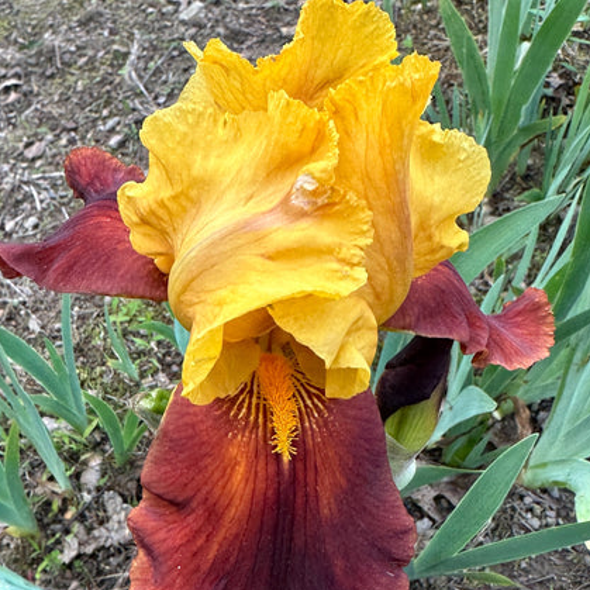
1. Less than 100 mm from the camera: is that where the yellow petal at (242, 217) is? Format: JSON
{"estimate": false}
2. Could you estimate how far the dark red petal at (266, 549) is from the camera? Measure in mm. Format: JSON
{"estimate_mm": 210}
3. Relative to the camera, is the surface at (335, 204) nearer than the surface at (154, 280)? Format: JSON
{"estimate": true}
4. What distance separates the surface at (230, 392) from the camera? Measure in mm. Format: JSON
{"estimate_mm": 220}
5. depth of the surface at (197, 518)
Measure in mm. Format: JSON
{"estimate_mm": 210}
